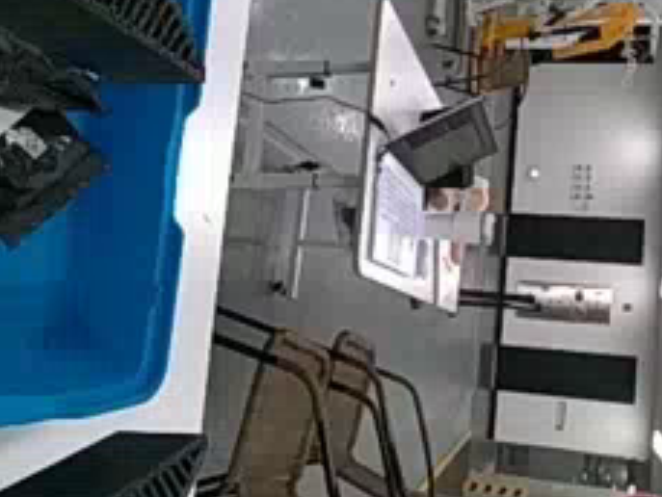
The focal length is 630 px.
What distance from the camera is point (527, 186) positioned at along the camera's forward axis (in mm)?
8326

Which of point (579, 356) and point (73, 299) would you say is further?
point (579, 356)

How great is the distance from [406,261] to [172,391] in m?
1.03

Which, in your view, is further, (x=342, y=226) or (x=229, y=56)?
(x=342, y=226)

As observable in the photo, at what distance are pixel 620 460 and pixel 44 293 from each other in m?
9.71

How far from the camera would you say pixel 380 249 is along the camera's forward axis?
4.348 ft

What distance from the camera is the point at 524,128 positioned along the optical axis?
8232mm

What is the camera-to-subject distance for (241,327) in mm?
2298

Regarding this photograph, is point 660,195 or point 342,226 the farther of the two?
point 660,195

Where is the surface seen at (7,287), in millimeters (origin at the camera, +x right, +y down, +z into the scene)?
(-193, 24, 416)

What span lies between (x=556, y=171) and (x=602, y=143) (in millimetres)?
710

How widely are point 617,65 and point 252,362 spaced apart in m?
7.19

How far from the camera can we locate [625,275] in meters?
8.03

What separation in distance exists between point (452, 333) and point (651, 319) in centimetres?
342.2

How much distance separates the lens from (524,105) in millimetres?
8187

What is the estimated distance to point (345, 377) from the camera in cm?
193.8

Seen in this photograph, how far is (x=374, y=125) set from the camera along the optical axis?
1263 mm

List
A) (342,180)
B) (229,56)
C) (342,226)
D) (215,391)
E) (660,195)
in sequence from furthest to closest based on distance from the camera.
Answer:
(660,195), (215,391), (342,226), (342,180), (229,56)

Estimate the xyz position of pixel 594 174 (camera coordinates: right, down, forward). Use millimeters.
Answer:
(3508, -992, 7962)

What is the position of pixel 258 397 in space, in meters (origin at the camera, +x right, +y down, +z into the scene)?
(-0.159, 0.342, 1.483)

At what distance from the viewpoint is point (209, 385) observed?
2.09 meters

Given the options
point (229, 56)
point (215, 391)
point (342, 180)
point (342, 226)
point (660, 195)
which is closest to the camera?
point (229, 56)

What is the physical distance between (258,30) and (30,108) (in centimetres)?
208.8
